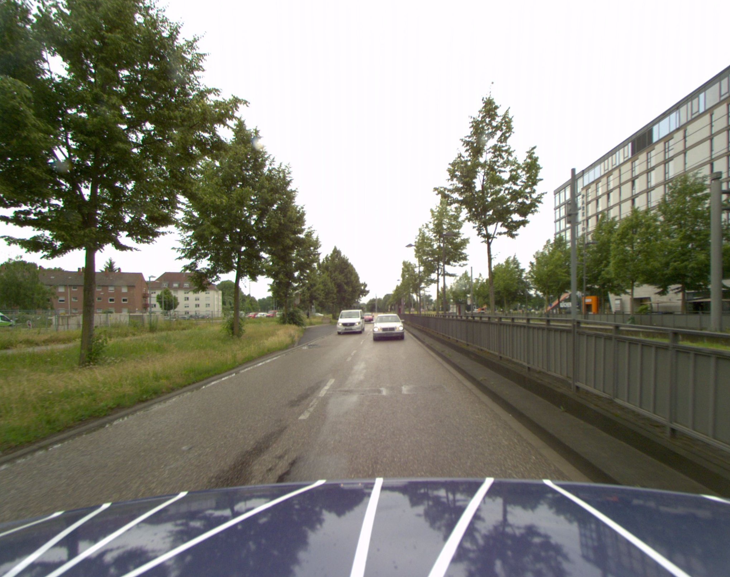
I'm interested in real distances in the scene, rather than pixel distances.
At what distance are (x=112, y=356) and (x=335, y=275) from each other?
148 ft

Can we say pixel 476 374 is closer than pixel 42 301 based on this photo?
Yes

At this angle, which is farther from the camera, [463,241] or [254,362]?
[463,241]

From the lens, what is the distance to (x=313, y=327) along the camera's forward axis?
3340cm

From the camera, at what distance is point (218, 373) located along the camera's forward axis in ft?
29.9

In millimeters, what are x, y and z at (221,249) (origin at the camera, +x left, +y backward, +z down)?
(8443, -20119, -2223)

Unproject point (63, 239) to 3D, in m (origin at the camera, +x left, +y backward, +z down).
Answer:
(7.64, -8.83, -1.21)

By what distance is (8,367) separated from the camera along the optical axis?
35.1ft

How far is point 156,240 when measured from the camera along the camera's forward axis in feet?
41.8

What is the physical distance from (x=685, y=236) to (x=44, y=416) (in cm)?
4047

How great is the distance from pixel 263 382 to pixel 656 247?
2019 centimetres

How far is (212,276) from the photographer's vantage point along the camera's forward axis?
2034 cm

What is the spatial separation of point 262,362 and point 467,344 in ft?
23.5

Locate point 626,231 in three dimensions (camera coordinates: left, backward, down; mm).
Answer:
(-14732, -17969, -3198)

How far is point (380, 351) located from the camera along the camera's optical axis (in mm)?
13906

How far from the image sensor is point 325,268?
57.1 m

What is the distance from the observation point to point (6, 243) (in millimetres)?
10467

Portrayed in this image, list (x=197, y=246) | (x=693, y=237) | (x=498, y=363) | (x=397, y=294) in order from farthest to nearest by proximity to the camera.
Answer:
(x=397, y=294), (x=693, y=237), (x=197, y=246), (x=498, y=363)

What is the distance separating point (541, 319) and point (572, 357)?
29.8m

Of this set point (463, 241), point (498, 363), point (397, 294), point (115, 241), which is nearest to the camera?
point (498, 363)

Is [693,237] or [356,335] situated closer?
[356,335]

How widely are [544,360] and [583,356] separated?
962 millimetres

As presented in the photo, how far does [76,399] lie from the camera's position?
596 centimetres
